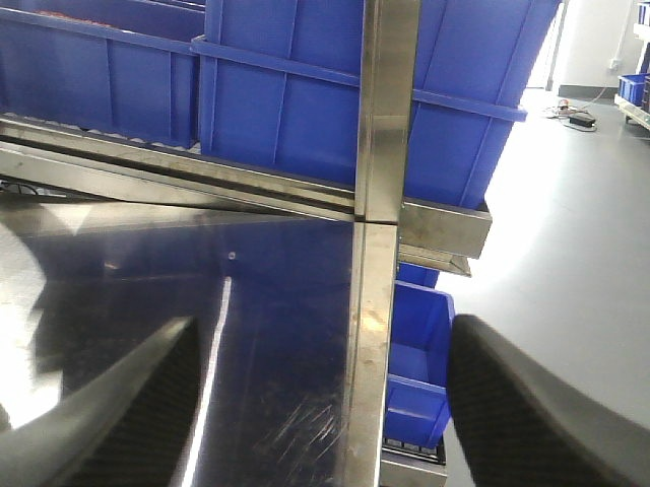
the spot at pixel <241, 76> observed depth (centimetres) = 74
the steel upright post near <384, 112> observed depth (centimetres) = 63
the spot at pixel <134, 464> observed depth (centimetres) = 7
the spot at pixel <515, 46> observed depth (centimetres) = 67
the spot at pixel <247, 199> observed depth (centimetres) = 73
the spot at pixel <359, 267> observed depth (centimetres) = 59
